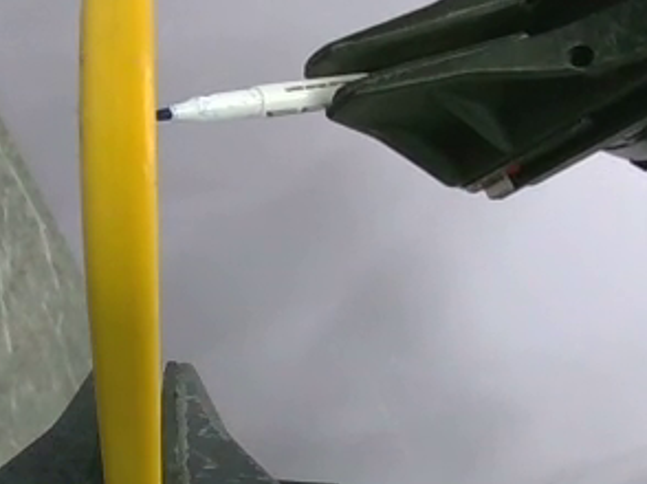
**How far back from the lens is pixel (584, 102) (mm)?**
300

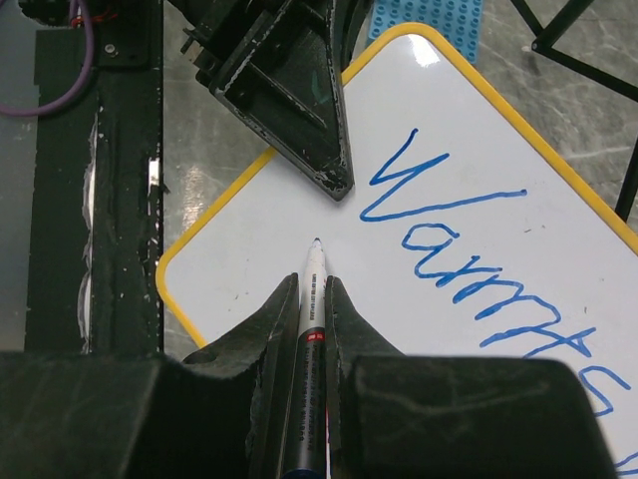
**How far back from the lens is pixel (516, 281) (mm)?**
182

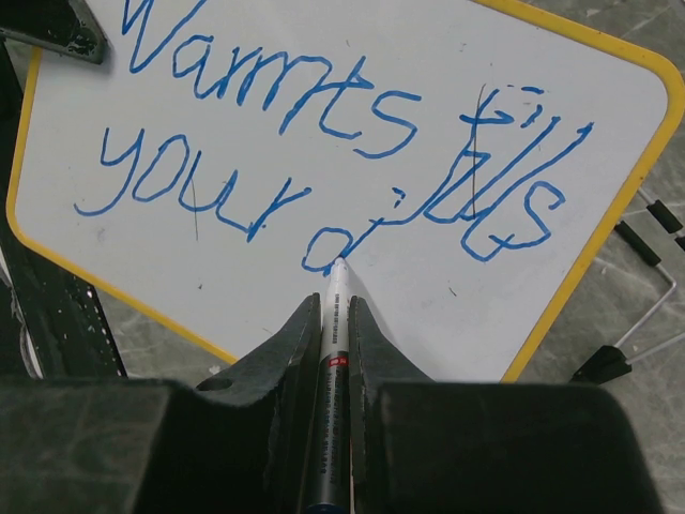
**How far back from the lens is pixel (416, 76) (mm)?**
166

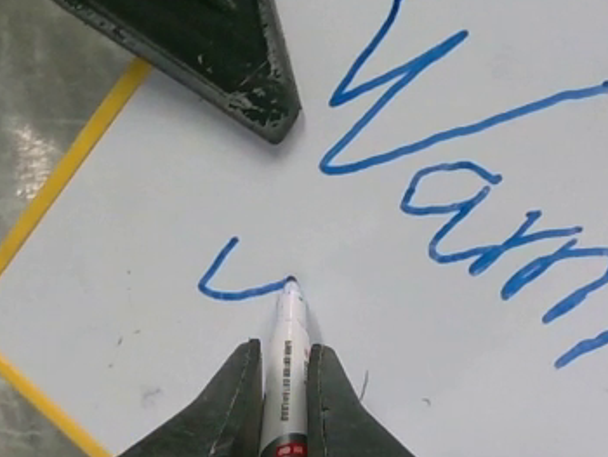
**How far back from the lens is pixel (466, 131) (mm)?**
176

